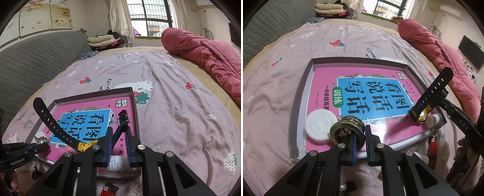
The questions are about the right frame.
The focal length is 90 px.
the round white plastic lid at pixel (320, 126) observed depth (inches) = 4.5
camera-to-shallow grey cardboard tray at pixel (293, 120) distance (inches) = 4.2
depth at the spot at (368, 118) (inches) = 6.3
